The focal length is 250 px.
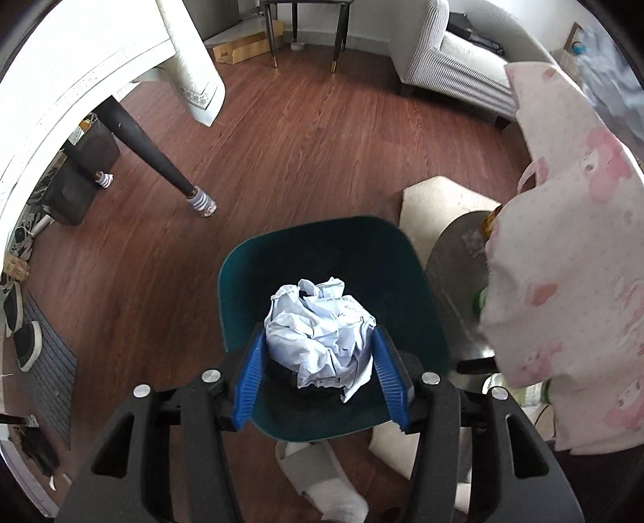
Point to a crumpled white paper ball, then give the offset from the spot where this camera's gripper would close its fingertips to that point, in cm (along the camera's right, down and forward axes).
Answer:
(318,338), offset (-0.1, -0.5, -3.0)

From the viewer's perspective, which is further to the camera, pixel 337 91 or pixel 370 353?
pixel 337 91

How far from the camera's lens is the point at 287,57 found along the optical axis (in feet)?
3.225

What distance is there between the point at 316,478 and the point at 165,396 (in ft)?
1.430

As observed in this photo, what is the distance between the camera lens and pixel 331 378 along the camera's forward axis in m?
0.102

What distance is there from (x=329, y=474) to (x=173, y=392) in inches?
17.46

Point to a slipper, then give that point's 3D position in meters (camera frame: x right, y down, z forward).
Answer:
(322,478), at (0.004, 0.389, 0.328)

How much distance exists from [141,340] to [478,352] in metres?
0.743

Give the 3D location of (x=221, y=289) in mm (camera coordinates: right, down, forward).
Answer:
(-101, 24, 241)

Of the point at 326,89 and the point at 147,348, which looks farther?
the point at 326,89

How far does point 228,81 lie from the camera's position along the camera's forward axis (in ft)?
2.869

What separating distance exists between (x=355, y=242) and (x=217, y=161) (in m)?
0.573

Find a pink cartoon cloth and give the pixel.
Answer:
[563,262]

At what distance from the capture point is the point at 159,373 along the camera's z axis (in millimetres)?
444

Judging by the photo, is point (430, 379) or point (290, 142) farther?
point (290, 142)

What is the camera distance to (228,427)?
62mm

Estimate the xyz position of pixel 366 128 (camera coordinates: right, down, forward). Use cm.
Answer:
(16.0, -47.1, 74.3)

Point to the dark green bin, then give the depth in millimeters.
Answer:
(362, 258), 366 millimeters

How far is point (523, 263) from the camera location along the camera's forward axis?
0.450 feet

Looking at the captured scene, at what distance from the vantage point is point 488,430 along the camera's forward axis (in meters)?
0.048

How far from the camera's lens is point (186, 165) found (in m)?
0.663
